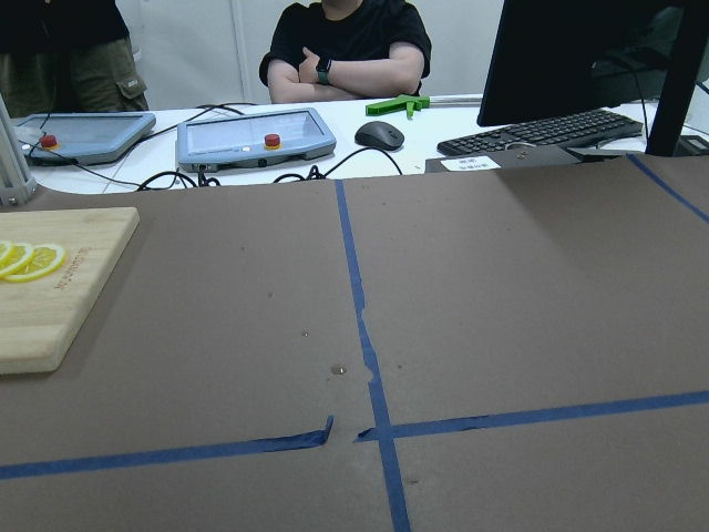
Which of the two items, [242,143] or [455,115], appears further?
[455,115]

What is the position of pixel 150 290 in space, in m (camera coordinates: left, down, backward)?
(0.190, 0.025, -0.472)

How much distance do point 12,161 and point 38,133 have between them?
0.55m

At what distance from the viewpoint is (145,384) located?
14.83 inches

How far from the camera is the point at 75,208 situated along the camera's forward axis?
593 millimetres

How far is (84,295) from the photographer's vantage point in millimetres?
438

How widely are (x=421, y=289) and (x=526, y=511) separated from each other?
215 mm

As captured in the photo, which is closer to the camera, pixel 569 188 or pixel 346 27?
pixel 569 188

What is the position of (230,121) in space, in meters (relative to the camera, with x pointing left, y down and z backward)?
(0.265, -0.304, -1.088)

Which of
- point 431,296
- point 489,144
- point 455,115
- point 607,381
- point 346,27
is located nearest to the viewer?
point 607,381

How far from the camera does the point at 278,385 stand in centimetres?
37.5

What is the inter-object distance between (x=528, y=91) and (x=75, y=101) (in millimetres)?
1356

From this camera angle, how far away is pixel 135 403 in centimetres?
36.2

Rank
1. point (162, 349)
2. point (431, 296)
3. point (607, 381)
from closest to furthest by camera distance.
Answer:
point (607, 381) → point (162, 349) → point (431, 296)

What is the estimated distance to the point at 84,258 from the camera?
1.590ft

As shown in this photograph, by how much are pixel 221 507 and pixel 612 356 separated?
0.30 meters

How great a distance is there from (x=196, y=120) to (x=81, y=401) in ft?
3.02

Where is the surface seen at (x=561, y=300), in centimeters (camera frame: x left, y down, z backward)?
(-18.1, 3.2, -45.2)

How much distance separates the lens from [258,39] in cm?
230.3

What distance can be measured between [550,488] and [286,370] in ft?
0.64

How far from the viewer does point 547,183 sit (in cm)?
64.7

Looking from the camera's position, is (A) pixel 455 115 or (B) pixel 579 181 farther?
(A) pixel 455 115

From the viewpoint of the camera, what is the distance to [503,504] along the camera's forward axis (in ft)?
0.97
